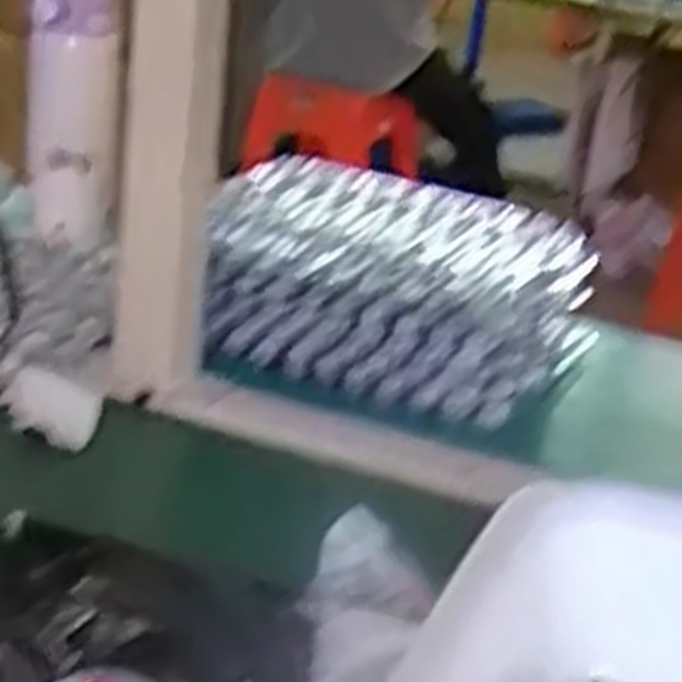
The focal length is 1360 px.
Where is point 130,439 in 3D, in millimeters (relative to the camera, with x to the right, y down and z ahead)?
(-126, 60, 824)

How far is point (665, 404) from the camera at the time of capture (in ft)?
3.637

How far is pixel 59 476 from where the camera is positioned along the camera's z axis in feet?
2.600

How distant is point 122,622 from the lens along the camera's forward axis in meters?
0.472

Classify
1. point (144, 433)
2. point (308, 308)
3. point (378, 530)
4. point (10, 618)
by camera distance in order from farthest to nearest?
point (308, 308) > point (144, 433) > point (378, 530) > point (10, 618)

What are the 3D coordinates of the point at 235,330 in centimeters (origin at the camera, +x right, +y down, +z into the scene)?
(-7.2, -0.7, 93.5)

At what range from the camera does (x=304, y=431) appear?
86.0 centimetres

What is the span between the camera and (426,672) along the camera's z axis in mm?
504

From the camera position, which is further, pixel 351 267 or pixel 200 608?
pixel 351 267

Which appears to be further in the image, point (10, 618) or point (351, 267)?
point (351, 267)

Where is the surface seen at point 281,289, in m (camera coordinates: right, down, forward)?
(-0.040, -0.034, 0.916)

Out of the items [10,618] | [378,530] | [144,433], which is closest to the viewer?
[10,618]

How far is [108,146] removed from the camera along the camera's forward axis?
106.6 cm

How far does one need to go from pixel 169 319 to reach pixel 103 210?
233mm

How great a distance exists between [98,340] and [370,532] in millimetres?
350

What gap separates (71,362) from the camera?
0.910 metres

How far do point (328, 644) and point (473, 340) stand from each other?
1.147 feet

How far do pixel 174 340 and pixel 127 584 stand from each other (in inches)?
17.19

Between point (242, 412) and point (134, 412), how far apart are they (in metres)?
0.069

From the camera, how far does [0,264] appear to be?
101.7cm

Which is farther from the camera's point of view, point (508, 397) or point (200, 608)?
point (508, 397)

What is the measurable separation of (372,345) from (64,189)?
0.313 metres

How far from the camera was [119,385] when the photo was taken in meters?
0.887
